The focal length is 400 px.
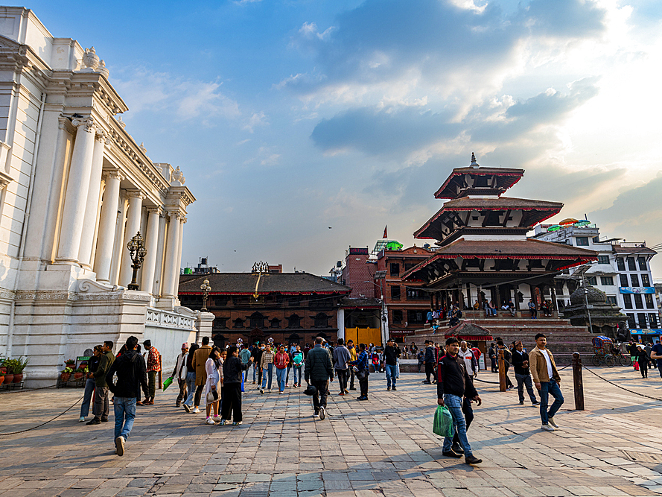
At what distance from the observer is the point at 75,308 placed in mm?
15445

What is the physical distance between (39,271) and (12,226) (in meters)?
1.95

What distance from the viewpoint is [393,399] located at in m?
12.1

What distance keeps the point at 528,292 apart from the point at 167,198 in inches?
1182

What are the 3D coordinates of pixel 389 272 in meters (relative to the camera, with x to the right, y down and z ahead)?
(6.88, 2.82, 47.01)

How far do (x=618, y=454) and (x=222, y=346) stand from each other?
41316mm

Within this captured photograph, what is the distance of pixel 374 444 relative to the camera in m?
6.63

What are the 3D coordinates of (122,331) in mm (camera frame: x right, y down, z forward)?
(-8003, 3201, 15046)

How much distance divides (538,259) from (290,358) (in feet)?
77.8

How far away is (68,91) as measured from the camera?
16821 millimetres

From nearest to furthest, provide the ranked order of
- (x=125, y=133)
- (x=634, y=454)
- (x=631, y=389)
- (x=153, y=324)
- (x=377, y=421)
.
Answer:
(x=634, y=454)
(x=377, y=421)
(x=631, y=389)
(x=153, y=324)
(x=125, y=133)

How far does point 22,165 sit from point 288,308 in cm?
3032

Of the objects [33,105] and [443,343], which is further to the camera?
[443,343]

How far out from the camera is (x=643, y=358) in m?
18.5

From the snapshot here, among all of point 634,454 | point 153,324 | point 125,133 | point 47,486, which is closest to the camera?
point 47,486

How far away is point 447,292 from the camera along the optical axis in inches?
1422

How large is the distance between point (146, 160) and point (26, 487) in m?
23.1

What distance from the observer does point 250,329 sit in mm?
42567

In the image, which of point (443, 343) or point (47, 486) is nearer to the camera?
point (47, 486)

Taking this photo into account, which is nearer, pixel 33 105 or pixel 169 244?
pixel 33 105

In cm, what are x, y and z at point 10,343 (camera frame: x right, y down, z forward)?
(-1193, 352, 1447)

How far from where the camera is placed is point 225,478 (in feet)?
16.0

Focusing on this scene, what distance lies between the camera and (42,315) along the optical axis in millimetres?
14958
